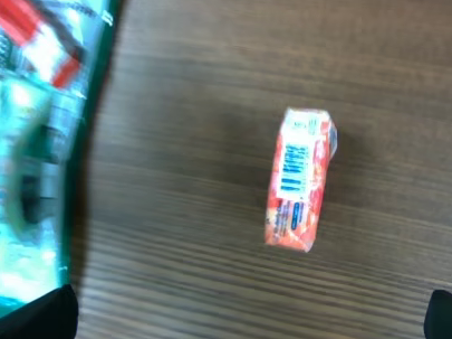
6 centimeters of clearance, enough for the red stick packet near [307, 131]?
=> Yes.
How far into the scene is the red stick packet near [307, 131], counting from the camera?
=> 18.2 centimeters.
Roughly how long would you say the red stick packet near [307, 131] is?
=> 7.2 centimeters.
